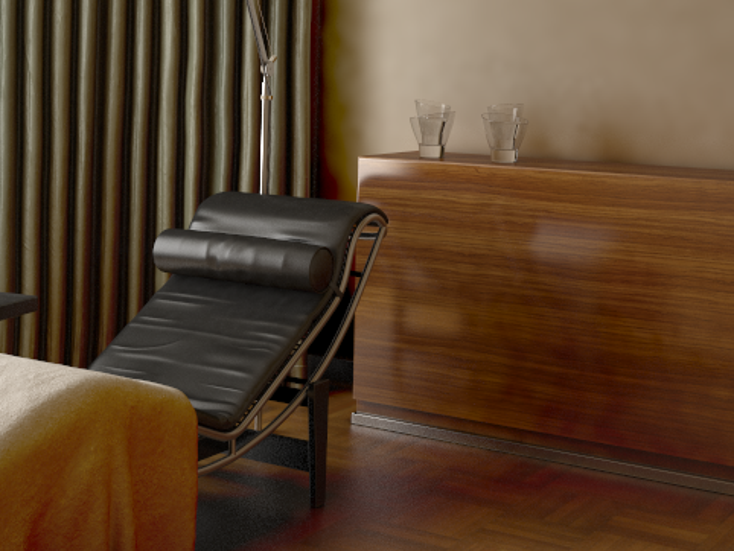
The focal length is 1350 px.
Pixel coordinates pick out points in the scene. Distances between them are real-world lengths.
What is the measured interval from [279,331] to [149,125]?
1408mm

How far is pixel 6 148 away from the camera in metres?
4.58

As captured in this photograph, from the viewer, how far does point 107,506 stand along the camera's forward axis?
118 inches

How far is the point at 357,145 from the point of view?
16.4 feet

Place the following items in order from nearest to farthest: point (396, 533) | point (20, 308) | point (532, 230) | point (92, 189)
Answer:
1. point (396, 533)
2. point (20, 308)
3. point (532, 230)
4. point (92, 189)

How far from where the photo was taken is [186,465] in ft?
10.7

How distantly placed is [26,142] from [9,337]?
26.3 inches

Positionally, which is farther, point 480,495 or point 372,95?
point 372,95

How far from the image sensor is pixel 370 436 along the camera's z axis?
4.50m

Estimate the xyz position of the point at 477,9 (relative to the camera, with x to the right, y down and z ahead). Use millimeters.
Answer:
(391, -932, 4669)

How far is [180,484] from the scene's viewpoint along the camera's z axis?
3.23m

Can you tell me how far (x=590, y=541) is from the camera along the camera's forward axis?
3.60 metres

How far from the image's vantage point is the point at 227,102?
476cm

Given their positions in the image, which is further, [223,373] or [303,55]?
[303,55]

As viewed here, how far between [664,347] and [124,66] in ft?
6.85

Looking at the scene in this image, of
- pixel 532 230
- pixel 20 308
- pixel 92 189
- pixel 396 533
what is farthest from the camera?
pixel 92 189

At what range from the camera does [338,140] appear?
504cm

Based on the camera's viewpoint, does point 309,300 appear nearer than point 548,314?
Yes

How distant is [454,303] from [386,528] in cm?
94

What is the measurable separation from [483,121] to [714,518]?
139 centimetres

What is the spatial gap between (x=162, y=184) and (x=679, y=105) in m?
1.83

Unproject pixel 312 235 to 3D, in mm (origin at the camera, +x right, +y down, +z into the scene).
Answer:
(-155, -117, 3886)

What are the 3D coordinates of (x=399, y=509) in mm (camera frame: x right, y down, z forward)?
(89, 625, 3803)
